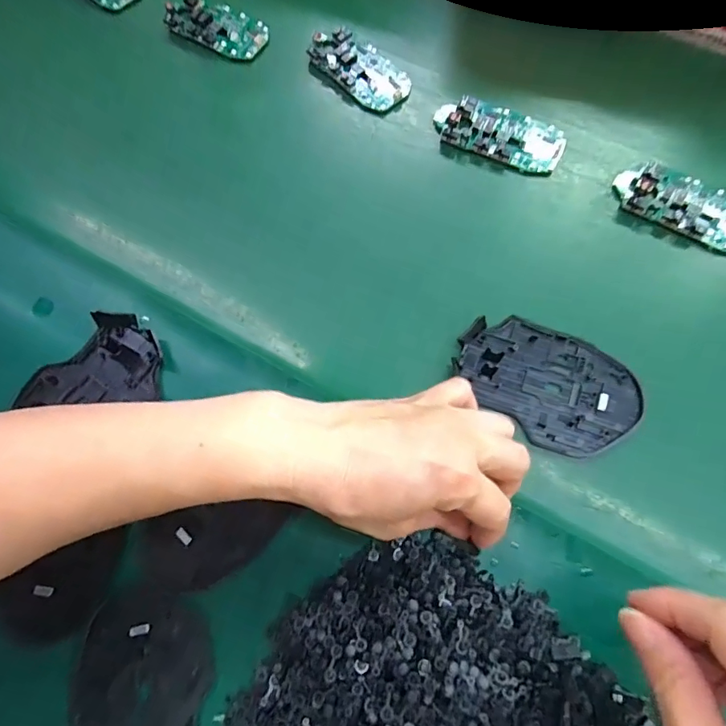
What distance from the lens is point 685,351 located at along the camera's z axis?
1.609ft

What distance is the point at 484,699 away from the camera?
0.22 m

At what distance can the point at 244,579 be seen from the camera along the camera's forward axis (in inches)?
10.52

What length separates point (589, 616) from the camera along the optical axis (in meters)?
0.25

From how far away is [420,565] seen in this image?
256 mm

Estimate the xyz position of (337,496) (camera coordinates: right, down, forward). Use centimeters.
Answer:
(-1.1, 5.9, 20.2)

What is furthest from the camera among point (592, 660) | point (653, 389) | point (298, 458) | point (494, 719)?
point (653, 389)

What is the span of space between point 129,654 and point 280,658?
8.5 cm

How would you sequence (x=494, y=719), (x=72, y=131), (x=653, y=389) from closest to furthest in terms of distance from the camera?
(x=494, y=719) → (x=653, y=389) → (x=72, y=131)

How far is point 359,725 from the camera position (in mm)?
223

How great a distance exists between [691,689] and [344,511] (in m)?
0.15

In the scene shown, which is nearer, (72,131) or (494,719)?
(494,719)

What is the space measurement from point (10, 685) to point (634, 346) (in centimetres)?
60.4

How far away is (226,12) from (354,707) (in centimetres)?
52.0

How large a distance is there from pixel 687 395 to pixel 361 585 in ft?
1.41

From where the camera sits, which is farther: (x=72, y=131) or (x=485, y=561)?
(x=72, y=131)

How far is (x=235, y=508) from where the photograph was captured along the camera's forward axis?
27.4 centimetres

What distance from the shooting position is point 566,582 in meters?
0.26

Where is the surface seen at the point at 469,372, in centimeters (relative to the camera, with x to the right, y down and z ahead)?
(6.9, 0.6, 29.7)

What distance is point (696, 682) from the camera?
0.578 ft

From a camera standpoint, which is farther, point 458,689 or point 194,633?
point 194,633

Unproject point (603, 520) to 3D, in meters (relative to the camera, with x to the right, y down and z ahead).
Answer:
(0.142, 0.093, 0.273)

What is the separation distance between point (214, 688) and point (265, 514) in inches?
3.66
